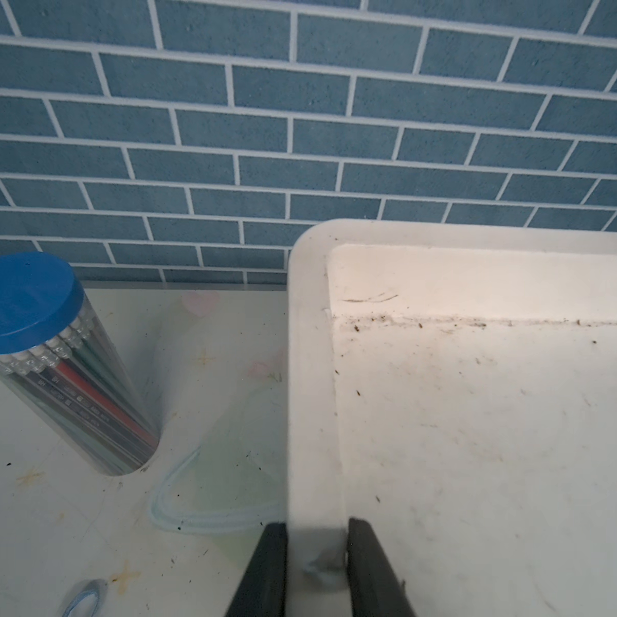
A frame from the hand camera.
How far does the arm still need to advance before the fingertips are even with the blue-lidded pencil canister at x=17, y=311? Round it.
About 12 centimeters along the axis.
Which way to the blue-lidded pencil canister at x=17, y=311 from the tool tip, left or right?
Left!
